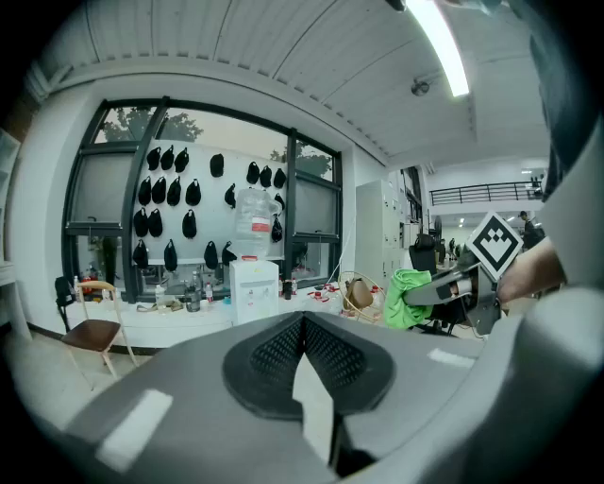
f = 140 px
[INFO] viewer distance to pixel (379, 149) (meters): 2.39
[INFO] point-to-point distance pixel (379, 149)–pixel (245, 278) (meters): 3.27
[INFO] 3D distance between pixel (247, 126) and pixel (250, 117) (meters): 0.14
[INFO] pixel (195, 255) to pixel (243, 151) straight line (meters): 1.25
